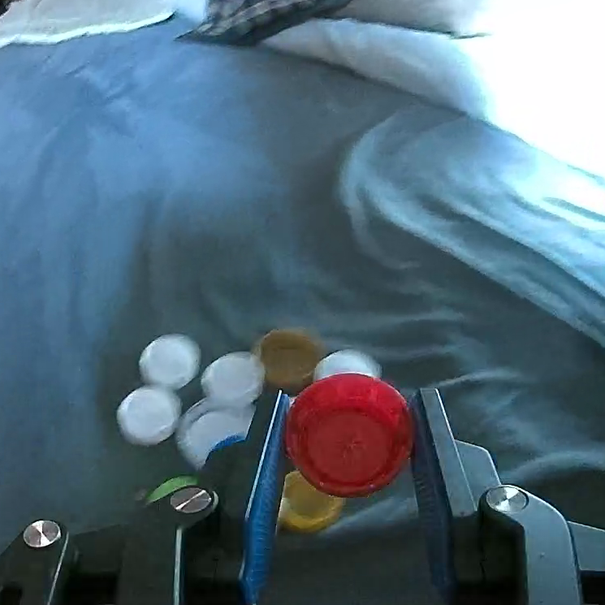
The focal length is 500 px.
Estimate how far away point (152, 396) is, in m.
0.243
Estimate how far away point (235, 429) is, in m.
0.243
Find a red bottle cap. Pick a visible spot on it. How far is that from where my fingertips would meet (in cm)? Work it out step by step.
Where the fingertips would meet: pixel (342, 409), depth ≈ 13.1 cm
Red bottle cap: pixel (348, 436), depth ≈ 11.3 cm
Forward = object depth - fingertip depth = 11.3 - 13.1 = -1.8 cm
Right of the fingertips ≈ 0.2 cm
Down from the fingertips ≈ 0.2 cm
Straight-line distance = √(forward² + right² + down²) = √((-1.8)² + 0.2² + 0.2²) = 1.8 cm
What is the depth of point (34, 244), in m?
0.328
